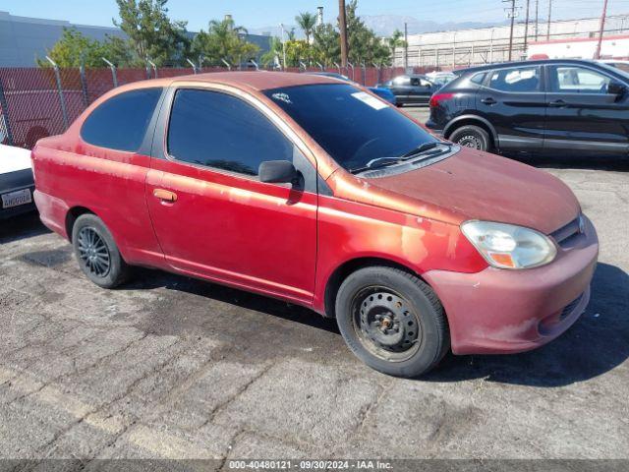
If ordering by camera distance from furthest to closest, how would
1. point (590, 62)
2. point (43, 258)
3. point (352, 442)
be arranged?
point (590, 62) → point (43, 258) → point (352, 442)

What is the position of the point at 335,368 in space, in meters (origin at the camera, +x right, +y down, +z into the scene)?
(0.13, 0.81, 3.30)

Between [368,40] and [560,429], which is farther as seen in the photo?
[368,40]

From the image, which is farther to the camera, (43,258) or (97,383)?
(43,258)

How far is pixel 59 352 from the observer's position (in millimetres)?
3635

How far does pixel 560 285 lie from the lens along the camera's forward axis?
2.80 meters

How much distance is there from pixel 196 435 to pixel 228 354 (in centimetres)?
80

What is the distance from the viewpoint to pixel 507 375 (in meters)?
3.16

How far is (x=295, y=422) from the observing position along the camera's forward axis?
111 inches

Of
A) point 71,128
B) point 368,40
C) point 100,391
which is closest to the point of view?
point 100,391

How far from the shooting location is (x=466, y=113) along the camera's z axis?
8.74m

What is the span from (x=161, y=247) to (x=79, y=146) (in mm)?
1207

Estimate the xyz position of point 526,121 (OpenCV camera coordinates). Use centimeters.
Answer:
(326, -176, 826)

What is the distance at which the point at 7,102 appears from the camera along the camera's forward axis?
10883 millimetres

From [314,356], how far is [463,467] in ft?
4.05

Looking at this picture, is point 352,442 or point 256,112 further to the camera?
point 256,112

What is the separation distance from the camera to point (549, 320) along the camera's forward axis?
287 centimetres

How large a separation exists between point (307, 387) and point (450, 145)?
2.22 m

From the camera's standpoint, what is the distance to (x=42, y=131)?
38.3 feet

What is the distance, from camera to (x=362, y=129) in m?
3.66

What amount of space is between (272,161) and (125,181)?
1.44 metres

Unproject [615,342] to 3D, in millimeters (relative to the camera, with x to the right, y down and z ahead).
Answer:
(1920, 680, 3418)

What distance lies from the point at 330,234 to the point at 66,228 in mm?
2780
